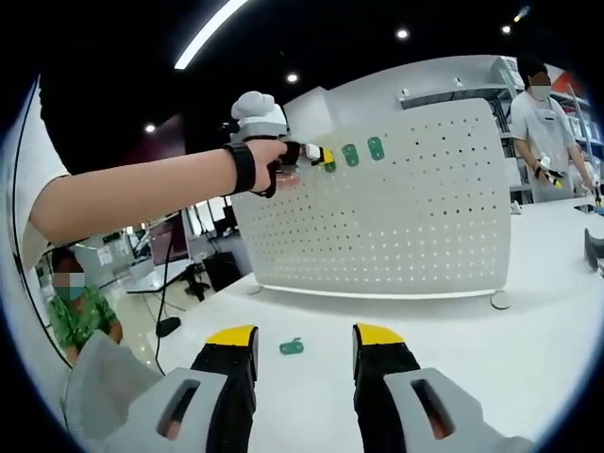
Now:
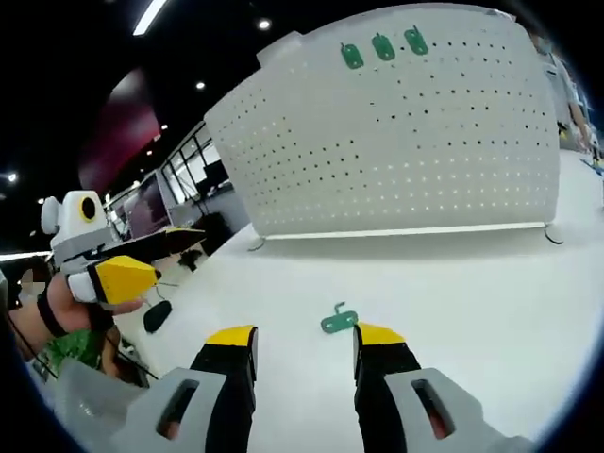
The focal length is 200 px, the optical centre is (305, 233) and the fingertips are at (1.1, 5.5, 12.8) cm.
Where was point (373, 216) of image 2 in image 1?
[356, 282]
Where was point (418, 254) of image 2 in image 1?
[382, 313]
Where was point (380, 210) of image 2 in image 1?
[363, 279]
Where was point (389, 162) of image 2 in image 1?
[371, 243]
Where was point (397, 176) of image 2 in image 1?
[377, 253]
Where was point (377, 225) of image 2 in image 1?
[359, 289]
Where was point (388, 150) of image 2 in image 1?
[371, 232]
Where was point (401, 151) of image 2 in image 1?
[381, 233]
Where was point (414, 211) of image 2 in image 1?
[389, 281]
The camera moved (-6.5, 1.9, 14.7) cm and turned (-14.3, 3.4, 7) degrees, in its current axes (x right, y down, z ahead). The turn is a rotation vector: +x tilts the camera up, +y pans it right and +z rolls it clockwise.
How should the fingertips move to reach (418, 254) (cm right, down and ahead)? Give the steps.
Match in image 1: (382, 313)
Lens distortion: too large to triangulate
Depth by eye ≈ 27.6 cm
Right of the camera ≈ 17.8 cm
Down from the camera ≈ 3.3 cm
Offset = (right, down, depth) - fingertips = (17.8, 3.3, 27.6) - (1.1, 5.5, 12.8) = (16.7, -2.2, 14.8) cm
Would the fingertips close on that exact spot? no
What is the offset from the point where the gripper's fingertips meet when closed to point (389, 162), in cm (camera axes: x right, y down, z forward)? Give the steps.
Match in image 1: (371, 243)
Lens distortion: too large to triangulate
Depth by eye ≈ 27.9 cm
Right of the camera ≈ 13.2 cm
Down from the camera ≈ -11.1 cm
Offset = (right, down, depth) - fingertips = (13.2, -11.1, 27.9) - (1.1, 5.5, 12.8) = (12.1, -16.6, 15.1) cm
Would the fingertips close on that exact spot? no
